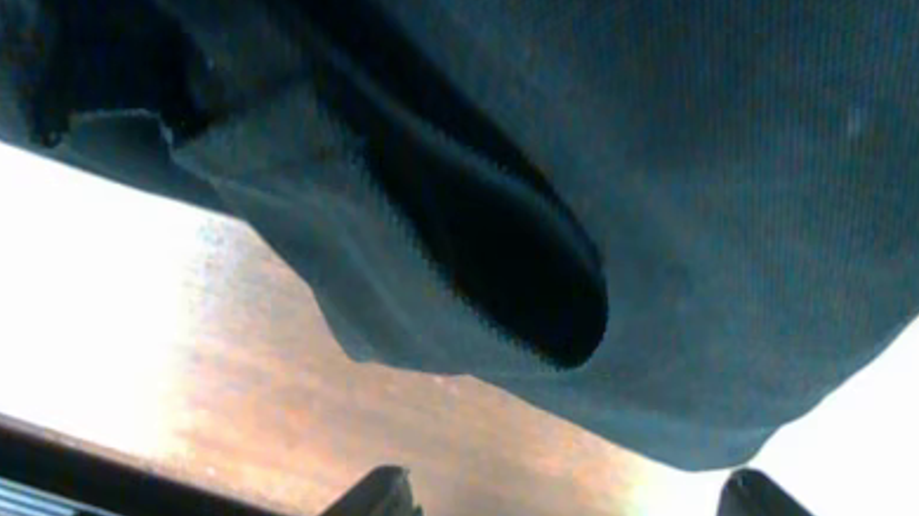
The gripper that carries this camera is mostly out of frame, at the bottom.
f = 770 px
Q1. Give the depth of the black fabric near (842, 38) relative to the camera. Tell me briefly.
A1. 8.4 centimetres from the camera.

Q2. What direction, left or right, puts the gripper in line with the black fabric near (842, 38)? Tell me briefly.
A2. The black fabric near (842, 38)? right.

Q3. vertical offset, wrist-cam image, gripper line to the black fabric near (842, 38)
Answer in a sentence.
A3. Shift 5.5 centimetres up to line up.

